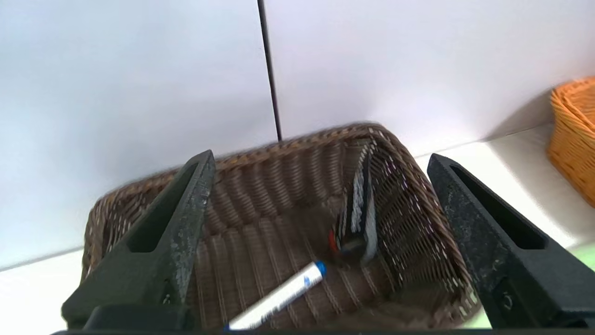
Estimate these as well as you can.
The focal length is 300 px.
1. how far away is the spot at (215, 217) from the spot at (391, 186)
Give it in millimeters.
196
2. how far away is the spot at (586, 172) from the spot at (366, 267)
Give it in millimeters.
287
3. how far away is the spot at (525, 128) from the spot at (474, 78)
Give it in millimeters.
177
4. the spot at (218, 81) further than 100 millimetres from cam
Yes.
